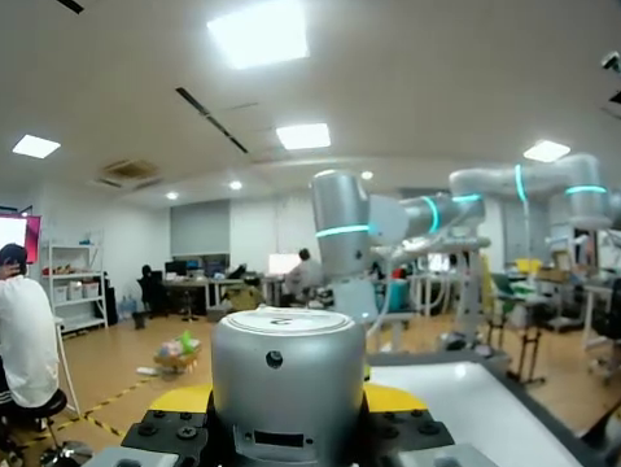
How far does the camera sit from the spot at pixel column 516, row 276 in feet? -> 12.5 feet.
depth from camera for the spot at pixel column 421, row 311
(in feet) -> 15.4 feet.
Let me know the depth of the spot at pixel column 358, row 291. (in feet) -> 1.6 feet.
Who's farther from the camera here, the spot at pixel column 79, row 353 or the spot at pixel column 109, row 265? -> The spot at pixel column 109, row 265.
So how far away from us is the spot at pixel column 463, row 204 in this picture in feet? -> 2.3 feet.
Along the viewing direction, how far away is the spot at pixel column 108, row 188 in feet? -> 13.0 feet.
